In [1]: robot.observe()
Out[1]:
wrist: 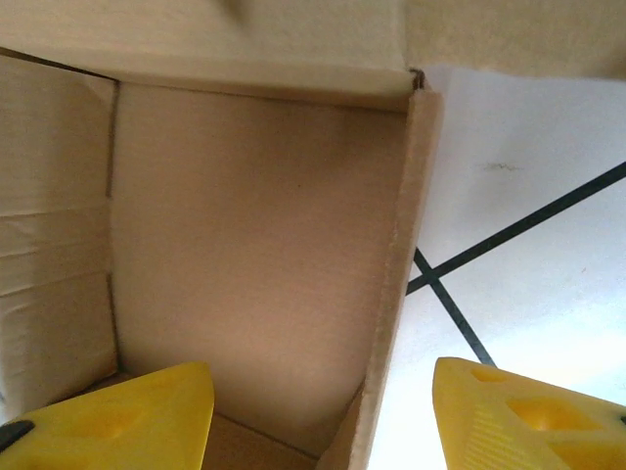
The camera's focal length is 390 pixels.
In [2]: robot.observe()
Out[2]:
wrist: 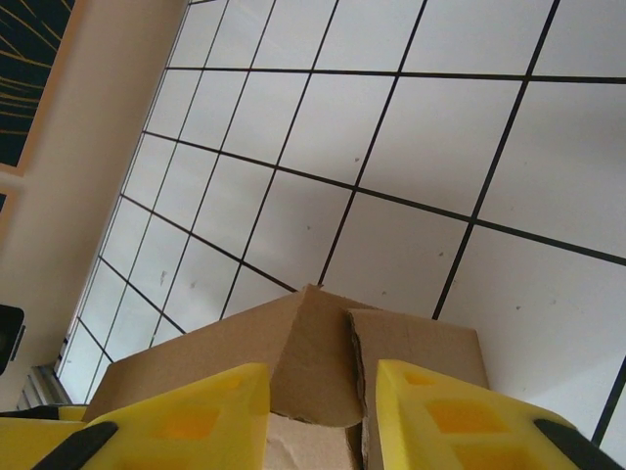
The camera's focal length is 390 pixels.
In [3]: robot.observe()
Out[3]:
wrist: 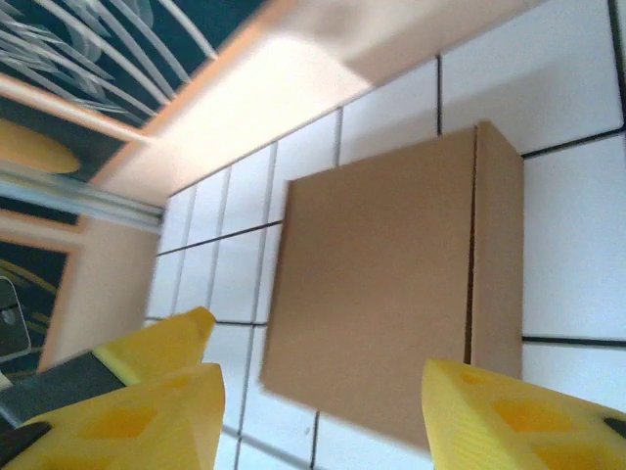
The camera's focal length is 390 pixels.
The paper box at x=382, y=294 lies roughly five inches from the fingertips.
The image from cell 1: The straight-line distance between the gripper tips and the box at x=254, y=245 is three inches.
